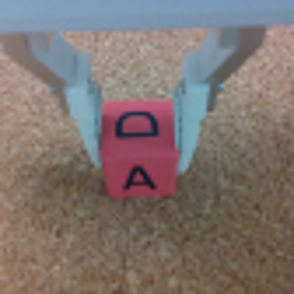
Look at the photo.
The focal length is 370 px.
<question>Does the pink block at <141, 155> measure less than 1.5 centimetres from side to side? True or false?</question>
<answer>False</answer>
<question>In the real world, how long is the pink block at <141, 155> (cm)? A rough figure will do.</question>
<answer>That's around 5 centimetres.</answer>
